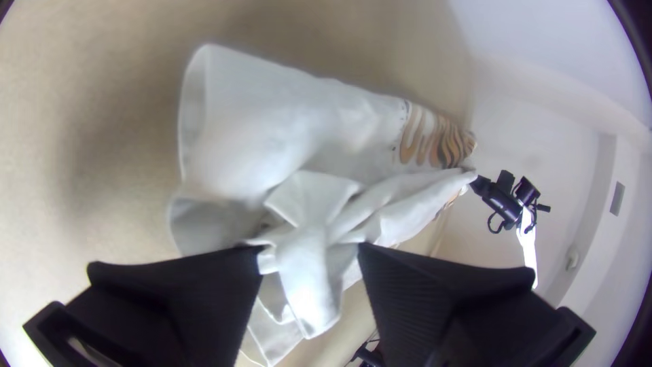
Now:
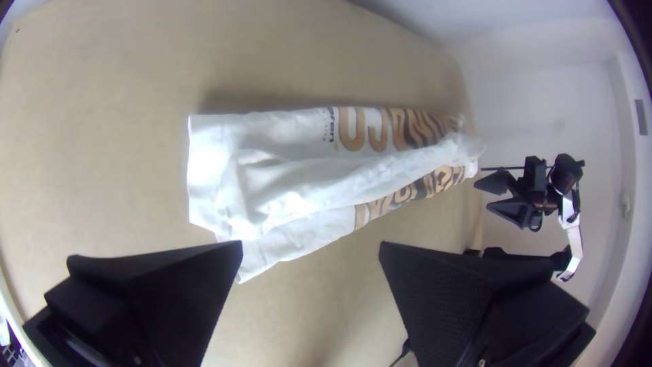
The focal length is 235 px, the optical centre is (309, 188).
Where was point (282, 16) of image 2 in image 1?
out of view
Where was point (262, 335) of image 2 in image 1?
out of view
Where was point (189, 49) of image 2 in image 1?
out of view
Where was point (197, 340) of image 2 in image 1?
on the gripper
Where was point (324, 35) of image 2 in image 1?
out of view
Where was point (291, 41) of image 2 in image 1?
out of view
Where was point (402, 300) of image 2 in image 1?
on the gripper
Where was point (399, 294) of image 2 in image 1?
on the gripper
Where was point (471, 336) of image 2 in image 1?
on the gripper
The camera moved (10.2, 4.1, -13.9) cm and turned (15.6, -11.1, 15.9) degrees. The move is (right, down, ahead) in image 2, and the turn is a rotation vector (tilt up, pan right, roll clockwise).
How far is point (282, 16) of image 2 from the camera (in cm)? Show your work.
Same point in image 1: out of view, so can't triangulate
Depth by eye ≈ 24.9 cm
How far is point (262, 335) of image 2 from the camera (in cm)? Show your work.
Same point in image 1: out of view, so can't triangulate
Depth by eye ≈ 23.3 cm
